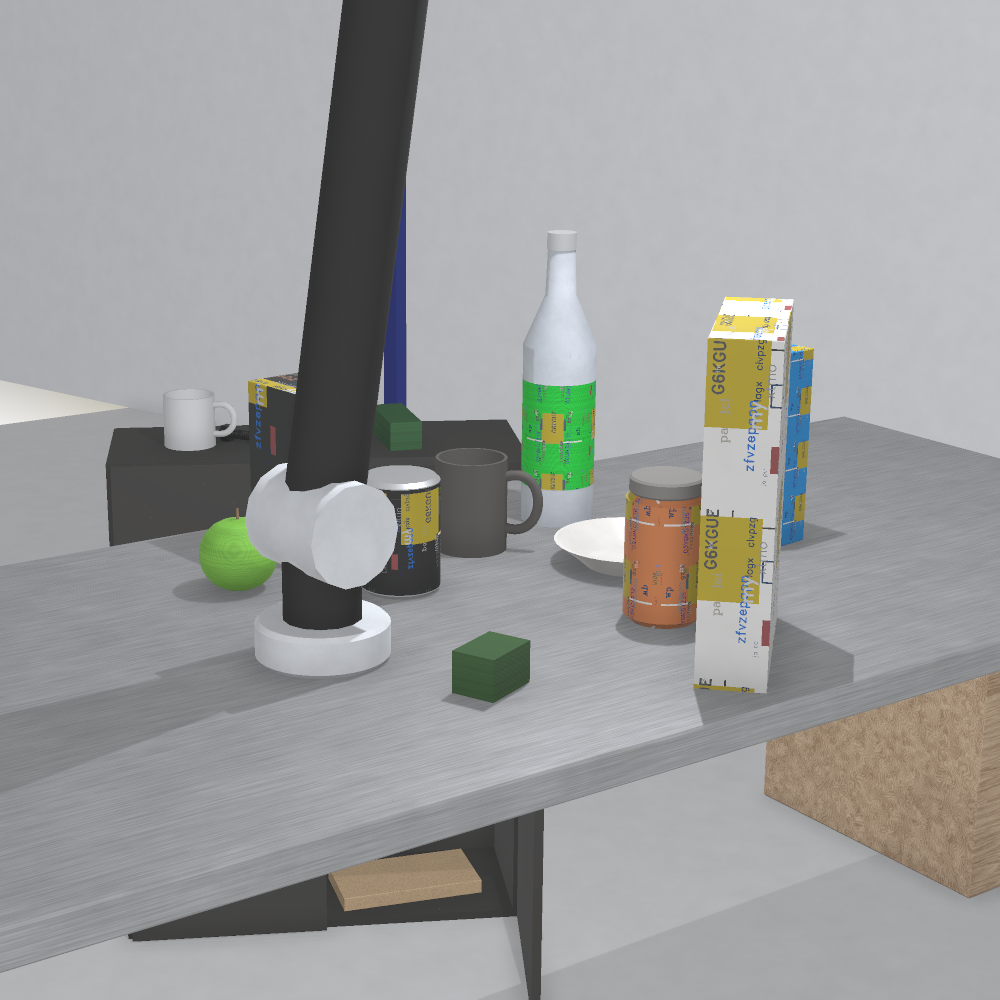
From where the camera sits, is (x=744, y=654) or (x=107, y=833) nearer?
(x=107, y=833)

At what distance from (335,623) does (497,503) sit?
34.3cm

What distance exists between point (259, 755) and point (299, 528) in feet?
0.67

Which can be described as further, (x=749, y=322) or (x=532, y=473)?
(x=532, y=473)

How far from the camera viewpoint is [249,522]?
1.57 metres

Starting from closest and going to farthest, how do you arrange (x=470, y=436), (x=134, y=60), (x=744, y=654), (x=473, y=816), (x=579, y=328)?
1. (x=473, y=816)
2. (x=744, y=654)
3. (x=579, y=328)
4. (x=470, y=436)
5. (x=134, y=60)

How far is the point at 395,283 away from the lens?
17.034ft

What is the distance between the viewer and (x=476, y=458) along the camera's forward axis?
190.8 centimetres

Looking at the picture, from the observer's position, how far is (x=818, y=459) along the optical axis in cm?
225.1

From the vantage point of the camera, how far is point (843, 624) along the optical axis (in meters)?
1.69

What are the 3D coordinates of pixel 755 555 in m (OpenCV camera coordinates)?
(0.201, 0.044, 1.497)

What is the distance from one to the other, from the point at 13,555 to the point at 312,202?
61.64 inches

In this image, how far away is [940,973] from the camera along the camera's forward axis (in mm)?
2960

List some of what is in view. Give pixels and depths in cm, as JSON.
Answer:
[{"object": "bottle", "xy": [559, 395], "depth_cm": 193.1}, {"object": "mug", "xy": [479, 502], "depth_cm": 185.2}]

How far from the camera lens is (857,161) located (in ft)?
15.57

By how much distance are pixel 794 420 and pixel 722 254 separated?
10.559 feet

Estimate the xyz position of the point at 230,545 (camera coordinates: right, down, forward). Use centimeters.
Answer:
(-24.5, 4.1, 172.7)

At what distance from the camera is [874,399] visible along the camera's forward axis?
485.9cm
